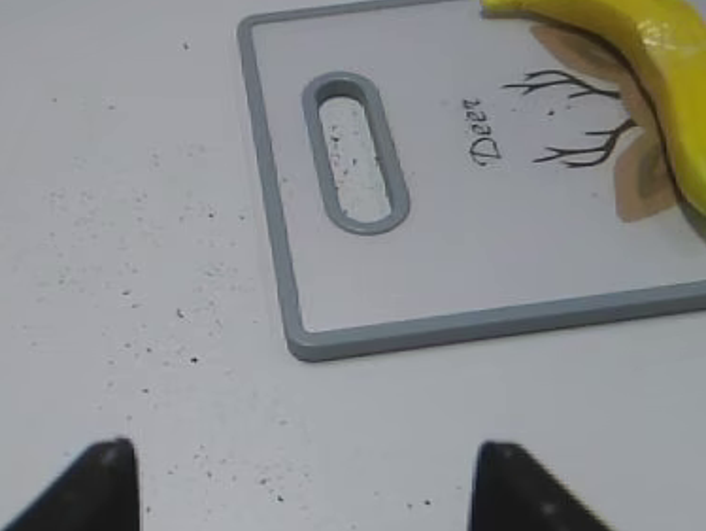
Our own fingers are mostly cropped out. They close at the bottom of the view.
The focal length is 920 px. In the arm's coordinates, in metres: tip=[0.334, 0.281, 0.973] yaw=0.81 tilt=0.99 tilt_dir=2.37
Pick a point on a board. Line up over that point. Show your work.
Board: pixel (437, 337)
Spot straight below the gripper: below the picture
Offset right in the picture ~ 0.063 m
Offset up in the picture ~ 0.163 m
Picture right, in the arm's axes = (cos(yaw), sin(yaw)) = (cos(0.81), sin(0.81)) = (0.689, 0.724)
Picture up, in the arm's axes = (-sin(yaw), cos(yaw)) = (-0.724, 0.689)
Move = offset right * picture right + offset up * picture up = 0.063 * (0.689, 0.724) + 0.163 * (-0.724, 0.689) = (-0.075, 0.158) m
Goal = tip + move = (0.334, 0.281) + (-0.075, 0.158) = (0.259, 0.439) m
Length of the move = sqrt((-0.075)**2 + 0.158**2) = 0.175 m
Already lined up (within 0.02 m)? 0.175 >= 0.02, so no
